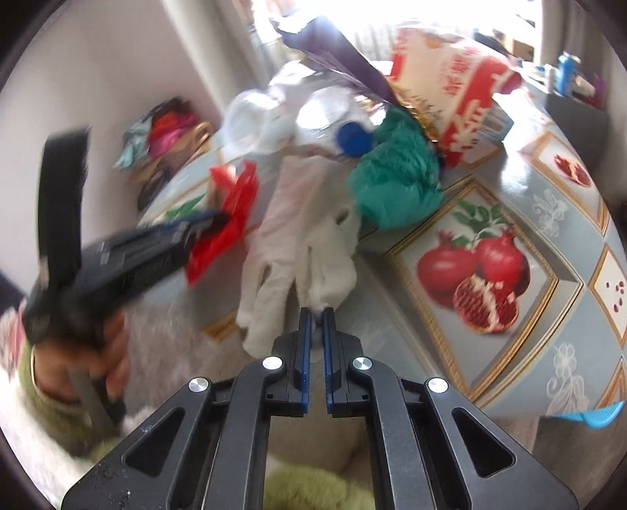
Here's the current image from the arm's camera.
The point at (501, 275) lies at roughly 12 centimetres from the camera.
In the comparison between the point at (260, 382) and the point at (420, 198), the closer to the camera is the point at (260, 382).
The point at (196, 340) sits 16 centimetres from the camera.
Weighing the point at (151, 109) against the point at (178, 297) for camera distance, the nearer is the point at (178, 297).
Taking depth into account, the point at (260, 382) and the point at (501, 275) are 14 centimetres apart.
